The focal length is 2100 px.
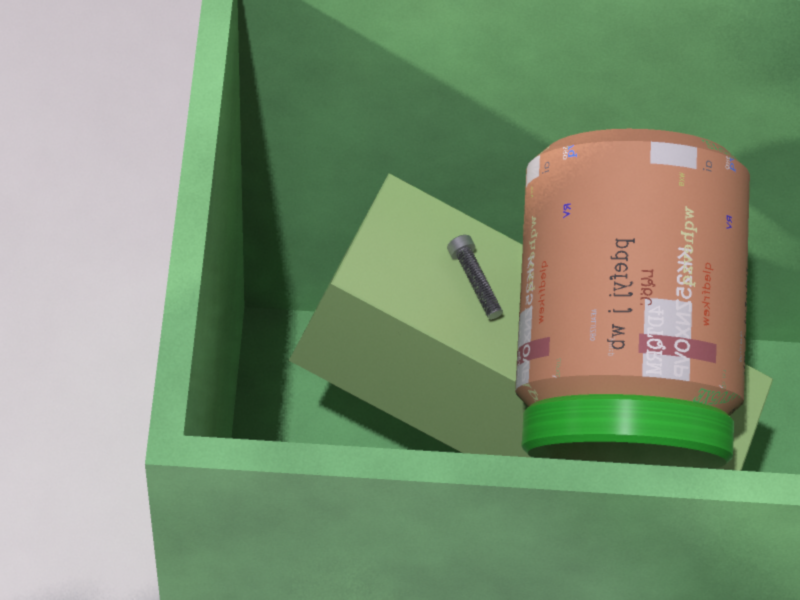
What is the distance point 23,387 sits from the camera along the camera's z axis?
861 millimetres

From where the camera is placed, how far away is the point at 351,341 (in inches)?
28.97

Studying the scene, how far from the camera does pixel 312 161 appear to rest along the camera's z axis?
0.794 m

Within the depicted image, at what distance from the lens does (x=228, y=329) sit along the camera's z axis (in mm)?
784

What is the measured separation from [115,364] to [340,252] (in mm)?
107

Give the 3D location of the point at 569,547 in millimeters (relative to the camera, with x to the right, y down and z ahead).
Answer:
(51, 75, 632)

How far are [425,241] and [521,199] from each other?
8.7cm

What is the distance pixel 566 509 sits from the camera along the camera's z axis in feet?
2.004

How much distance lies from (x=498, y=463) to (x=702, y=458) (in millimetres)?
94

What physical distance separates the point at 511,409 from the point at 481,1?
0.463ft

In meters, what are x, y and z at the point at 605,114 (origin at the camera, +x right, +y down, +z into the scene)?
(0.075, -0.067, 0.761)

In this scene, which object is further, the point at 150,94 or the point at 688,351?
the point at 150,94

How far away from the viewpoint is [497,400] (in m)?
0.729

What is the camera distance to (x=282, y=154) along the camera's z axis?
2.594 feet

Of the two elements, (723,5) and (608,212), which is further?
(723,5)

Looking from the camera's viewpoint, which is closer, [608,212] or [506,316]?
[608,212]

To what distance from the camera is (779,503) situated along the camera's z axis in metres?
0.602
